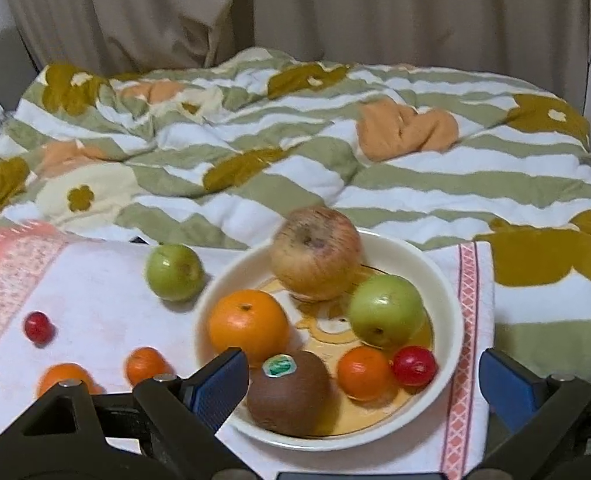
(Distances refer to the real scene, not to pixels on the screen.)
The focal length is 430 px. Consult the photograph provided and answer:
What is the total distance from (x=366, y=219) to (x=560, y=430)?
26.14 inches

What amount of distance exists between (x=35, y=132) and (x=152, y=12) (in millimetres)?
561

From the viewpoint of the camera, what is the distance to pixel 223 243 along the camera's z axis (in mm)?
700

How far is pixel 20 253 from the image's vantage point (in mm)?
499

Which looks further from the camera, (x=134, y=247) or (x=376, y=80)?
(x=376, y=80)

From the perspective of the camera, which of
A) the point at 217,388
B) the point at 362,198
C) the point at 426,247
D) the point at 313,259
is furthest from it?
the point at 362,198

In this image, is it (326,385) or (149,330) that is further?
(149,330)

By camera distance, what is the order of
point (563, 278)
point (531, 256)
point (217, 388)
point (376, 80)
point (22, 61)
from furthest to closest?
point (22, 61) → point (376, 80) → point (531, 256) → point (563, 278) → point (217, 388)

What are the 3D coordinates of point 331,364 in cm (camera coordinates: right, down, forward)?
(2.5, 9.1, 31.1)

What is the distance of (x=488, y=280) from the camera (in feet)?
1.148

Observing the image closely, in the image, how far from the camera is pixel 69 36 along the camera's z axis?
1462 millimetres

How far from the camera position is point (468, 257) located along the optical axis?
0.385 metres

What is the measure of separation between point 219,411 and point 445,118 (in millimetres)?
885

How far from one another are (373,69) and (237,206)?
72.4cm

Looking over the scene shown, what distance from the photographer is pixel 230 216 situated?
0.714m

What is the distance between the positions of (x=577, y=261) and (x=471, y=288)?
20.5 centimetres

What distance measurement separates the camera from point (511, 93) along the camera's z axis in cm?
98.8

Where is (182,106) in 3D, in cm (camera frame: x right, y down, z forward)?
(-31.7, -36.3, 113.3)

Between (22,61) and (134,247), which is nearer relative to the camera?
(134,247)

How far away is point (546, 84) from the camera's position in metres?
1.196

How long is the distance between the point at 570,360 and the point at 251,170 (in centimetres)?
64.1

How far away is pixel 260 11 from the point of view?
4.335 ft

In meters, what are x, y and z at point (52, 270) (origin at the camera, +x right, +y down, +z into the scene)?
(-0.292, 0.033, 0.461)
